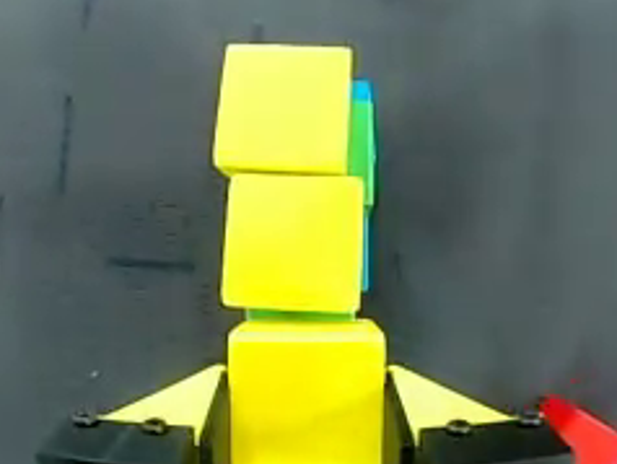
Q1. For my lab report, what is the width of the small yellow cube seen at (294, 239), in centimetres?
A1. 3.0 cm

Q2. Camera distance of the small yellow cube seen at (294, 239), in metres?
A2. 0.120 m

